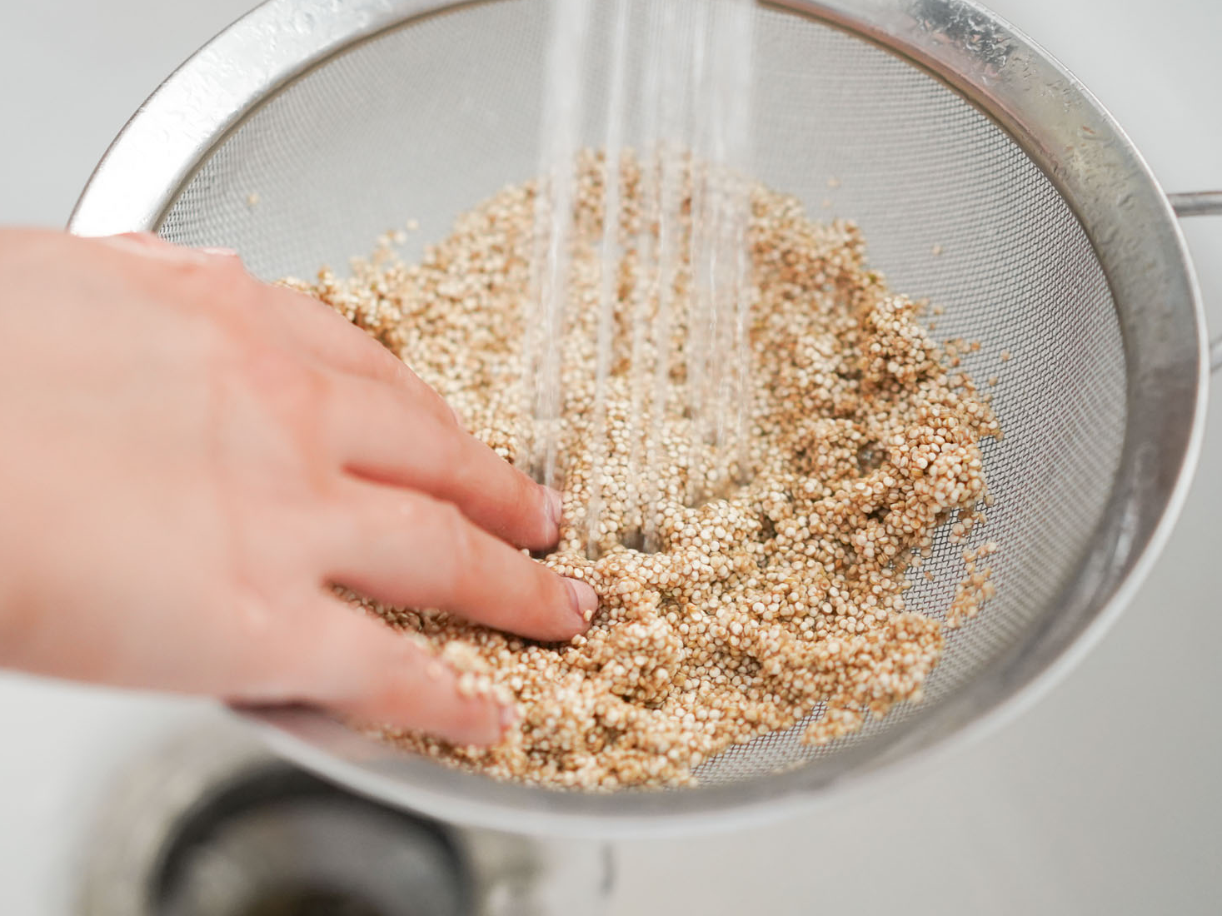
[request] Estimate the camera's range to the strainer rim near x=870, y=17.
1) 53.3 centimetres 2) 27.0 centimetres
[reply] 2
[request] What's the distance from my viewpoint to the wire mesh screen near x=806, y=149?
1) 30.2 centimetres 2) 14.8 centimetres 3) 61.7 centimetres 4) 126.0 centimetres
[reply] 1
[request] If you measured straight from the strainer rim near x=870, y=17 to the wire mesh screen near x=806, y=149 with a ruler, what would you get?
1) 3.8 centimetres 2) 2.0 centimetres 3) 1.1 centimetres 4) 0.6 centimetres
[reply] 1
[request] Distance of pixel x=884, y=515 from camera < 20 centimetres?
1) No 2) Yes
[reply] 1
[request] Looking at this photo, what's the depth of pixel x=909, y=374?
1) 12.8 centimetres 2) 26.1 centimetres
[reply] 2
[request] What is the depth value of pixel x=859, y=145?
1) 17.7 centimetres 2) 29.4 centimetres
[reply] 2
[request] how far between pixel x=884, y=515 and pixel x=270, y=75
1) 13.8 centimetres 2) 29.5 centimetres
[reply] 1
